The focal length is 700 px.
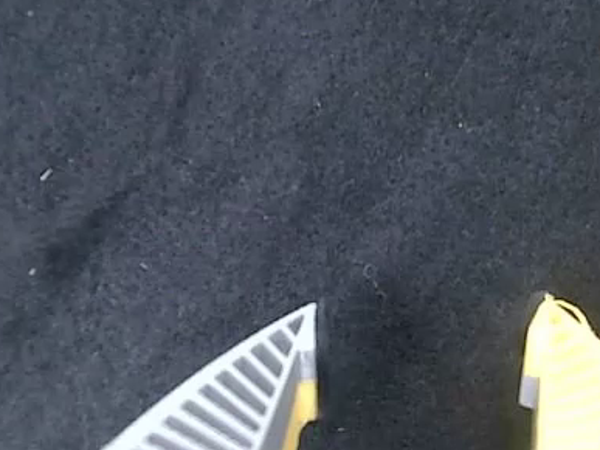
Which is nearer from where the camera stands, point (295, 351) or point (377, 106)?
point (295, 351)

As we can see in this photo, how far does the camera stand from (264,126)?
0.141 m

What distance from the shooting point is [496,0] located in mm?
139

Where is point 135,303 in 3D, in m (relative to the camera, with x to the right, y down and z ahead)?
(-0.032, 0.015, 0.143)

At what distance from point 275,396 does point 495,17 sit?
87 mm

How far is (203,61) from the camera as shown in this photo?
142mm

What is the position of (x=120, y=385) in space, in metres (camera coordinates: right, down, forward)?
(-0.035, 0.032, 0.143)

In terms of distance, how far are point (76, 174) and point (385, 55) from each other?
6.5 cm

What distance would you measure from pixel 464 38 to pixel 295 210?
0.159ft

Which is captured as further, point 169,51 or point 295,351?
point 169,51

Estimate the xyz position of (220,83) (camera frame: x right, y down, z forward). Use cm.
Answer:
(-1.6, -2.8, 14.2)

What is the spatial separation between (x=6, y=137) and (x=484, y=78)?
9.5 cm

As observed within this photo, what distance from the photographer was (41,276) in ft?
0.472

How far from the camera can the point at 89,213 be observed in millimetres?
143

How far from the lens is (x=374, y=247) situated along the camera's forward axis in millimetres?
141

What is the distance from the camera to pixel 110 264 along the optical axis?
0.143m

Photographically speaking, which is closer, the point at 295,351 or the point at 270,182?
the point at 295,351

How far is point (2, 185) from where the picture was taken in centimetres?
14.4

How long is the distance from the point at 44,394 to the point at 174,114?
0.199 feet

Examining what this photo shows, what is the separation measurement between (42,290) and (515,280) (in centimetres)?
9.4

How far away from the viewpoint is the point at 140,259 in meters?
0.143
